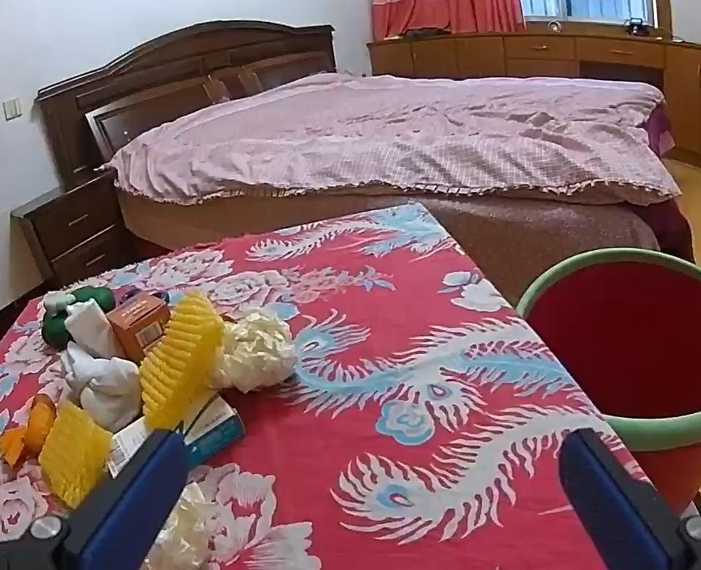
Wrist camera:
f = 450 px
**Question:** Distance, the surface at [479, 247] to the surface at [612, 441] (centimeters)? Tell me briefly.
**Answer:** As the crow flies, the surface at [479, 247] to the surface at [612, 441] is 66.3 centimeters.

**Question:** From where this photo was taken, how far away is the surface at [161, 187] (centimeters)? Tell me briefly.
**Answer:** Looking through the camera, the surface at [161, 187] is about 149.2 centimeters away.

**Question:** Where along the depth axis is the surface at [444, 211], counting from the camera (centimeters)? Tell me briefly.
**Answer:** The surface at [444, 211] sits 86.6 centimeters from the camera.

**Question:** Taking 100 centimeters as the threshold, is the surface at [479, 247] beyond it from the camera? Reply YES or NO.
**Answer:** NO

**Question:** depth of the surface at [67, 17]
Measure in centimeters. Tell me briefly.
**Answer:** Along the camera's viewing axis, the surface at [67, 17] is 158.3 centimeters out.

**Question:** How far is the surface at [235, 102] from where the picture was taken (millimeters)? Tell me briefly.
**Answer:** The camera is separated from the surface at [235, 102] by 2166 millimeters.

